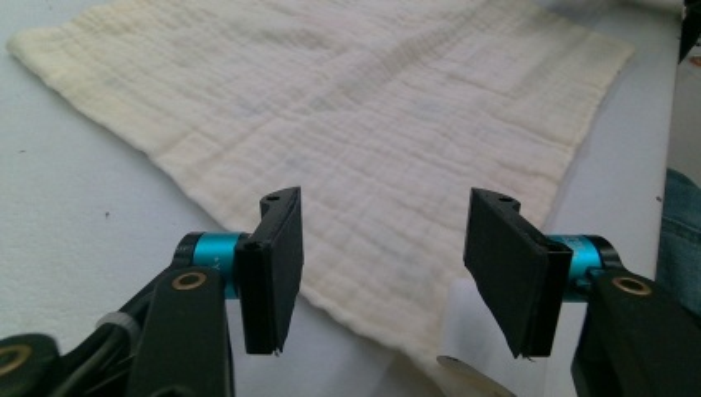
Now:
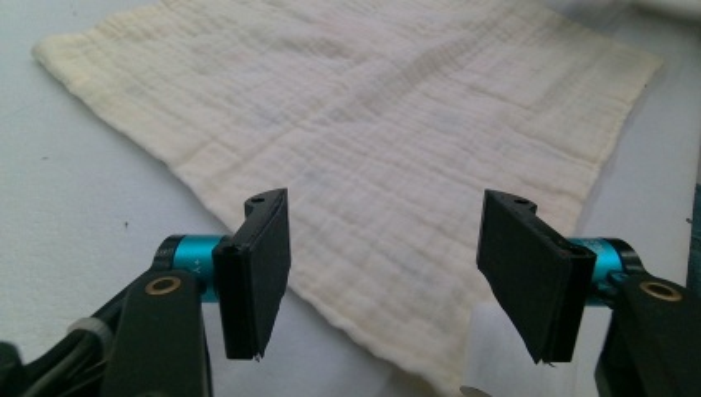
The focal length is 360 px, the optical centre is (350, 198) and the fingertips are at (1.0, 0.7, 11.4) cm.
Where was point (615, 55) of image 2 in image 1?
[591, 43]
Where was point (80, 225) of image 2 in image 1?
[59, 216]
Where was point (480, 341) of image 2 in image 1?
[456, 313]
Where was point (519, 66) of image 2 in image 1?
[497, 55]
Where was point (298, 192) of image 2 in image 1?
[279, 179]
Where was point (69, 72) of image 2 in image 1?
[46, 65]
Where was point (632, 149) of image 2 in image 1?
[605, 132]
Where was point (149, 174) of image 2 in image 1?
[129, 164]
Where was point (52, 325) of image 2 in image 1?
[32, 314]
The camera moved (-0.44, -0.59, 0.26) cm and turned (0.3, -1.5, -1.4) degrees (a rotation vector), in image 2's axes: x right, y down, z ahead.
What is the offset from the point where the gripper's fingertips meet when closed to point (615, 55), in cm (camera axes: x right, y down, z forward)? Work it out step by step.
Match in image 1: (591, 43)
Lens distortion: small
Without the rotation = (591, 43) rotated by (-0.3, 1.5, 1.4) degrees = (608, 49)
Disparity in x = 608 - 615 = -7 px, too small to triangulate
Depth by eye ~ 26.2 cm
Right of the camera ~ 19.5 cm
Down from the camera ~ -10.5 cm
From the fingertips = (right, down, depth) - fingertips = (19.5, -10.5, 26.2) - (1.0, 0.7, 11.4) = (18.5, -11.2, 14.8) cm
Would the fingertips close on that exact spot? no
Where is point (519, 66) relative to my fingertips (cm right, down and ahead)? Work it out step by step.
Match in image 1: (497, 55)
Lens distortion: small
Without the rotation = (497, 55) rotated by (-0.3, 1.5, 1.4) degrees = (511, 59)
Disparity in x = 511 - 519 = -8 px, too small to triangulate
Depth by eye ~ 24.2 cm
Right of the camera = (x - centre x) * depth / focal length = (519 - 350) * 24.2 / 360 = 11.4 cm
Down from the camera = (y - centre y) * depth / focal length = (66 - 198) * 24.2 / 360 = -8.9 cm
From the fingertips = (right, down, depth) - fingertips = (11.4, -8.9, 24.2) - (1.0, 0.7, 11.4) = (10.4, -9.6, 12.8) cm
Would the fingertips close on that exact spot? no
